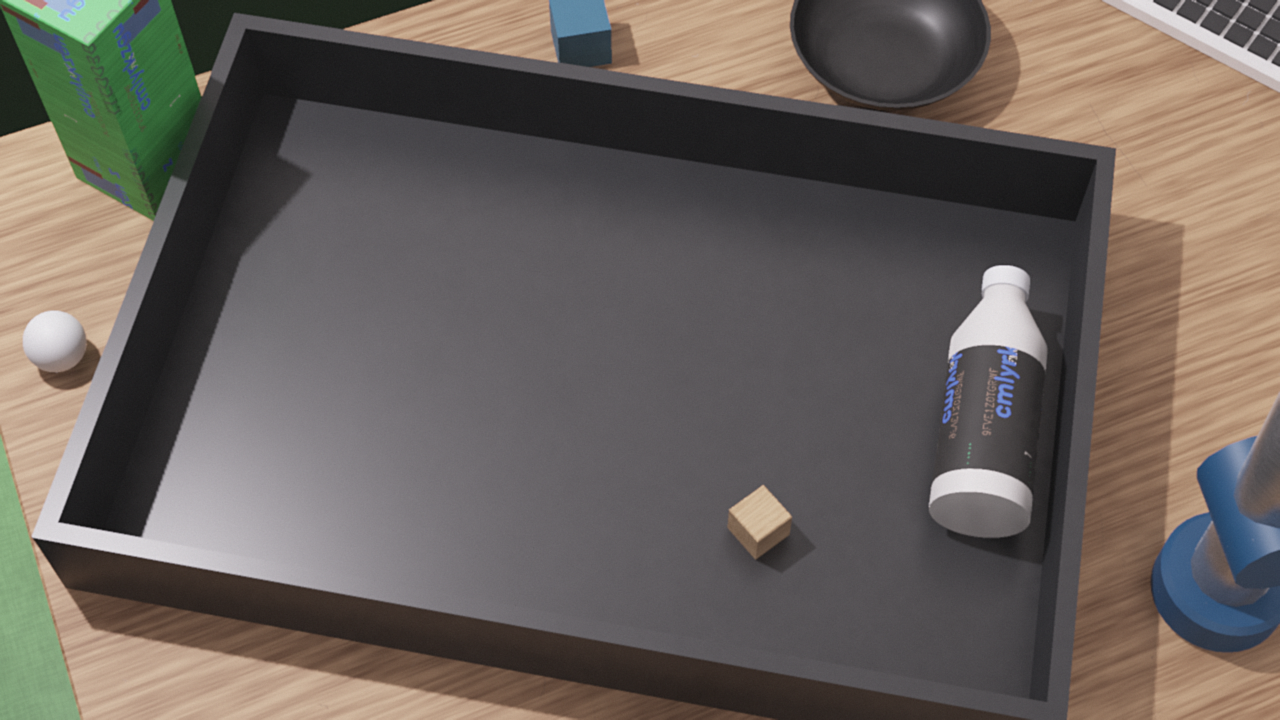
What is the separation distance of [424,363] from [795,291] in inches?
9.90

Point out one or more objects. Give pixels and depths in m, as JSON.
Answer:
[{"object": "block", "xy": [581, 32], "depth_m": 1.347}]

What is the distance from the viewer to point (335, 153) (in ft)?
4.391

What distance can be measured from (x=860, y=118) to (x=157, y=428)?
1.641 feet

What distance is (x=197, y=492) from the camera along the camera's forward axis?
3.960 ft

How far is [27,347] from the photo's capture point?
4.030 ft

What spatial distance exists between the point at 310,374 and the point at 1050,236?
50.6 cm

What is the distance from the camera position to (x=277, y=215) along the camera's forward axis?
131.2cm

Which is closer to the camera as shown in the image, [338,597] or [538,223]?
[338,597]

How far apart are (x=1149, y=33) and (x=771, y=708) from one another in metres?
0.598

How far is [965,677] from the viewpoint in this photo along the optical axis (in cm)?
114.5

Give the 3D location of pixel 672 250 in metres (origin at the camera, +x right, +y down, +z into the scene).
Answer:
(0.022, -0.074, 1.298)

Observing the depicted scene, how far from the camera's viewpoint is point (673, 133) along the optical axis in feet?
4.301

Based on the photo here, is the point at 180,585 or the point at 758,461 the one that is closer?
the point at 180,585

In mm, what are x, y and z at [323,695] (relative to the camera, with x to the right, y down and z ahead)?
(-189, 200, 1143)

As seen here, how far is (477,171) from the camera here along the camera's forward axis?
1.330m

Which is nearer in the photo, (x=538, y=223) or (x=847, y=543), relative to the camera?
(x=847, y=543)

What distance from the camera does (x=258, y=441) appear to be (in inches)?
48.24
